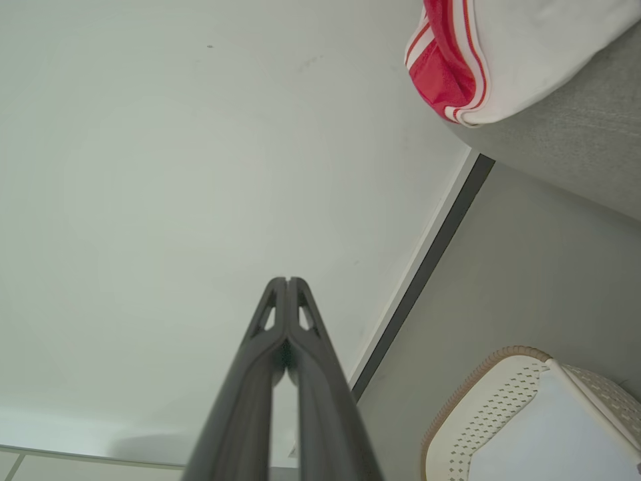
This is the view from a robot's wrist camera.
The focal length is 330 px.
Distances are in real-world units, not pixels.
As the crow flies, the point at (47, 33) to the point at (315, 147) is 0.478 metres.
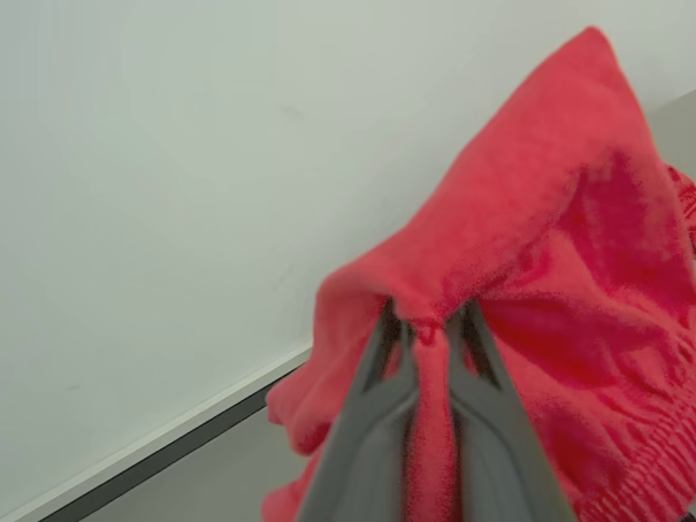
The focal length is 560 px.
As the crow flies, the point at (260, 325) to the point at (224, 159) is 0.258 metres.
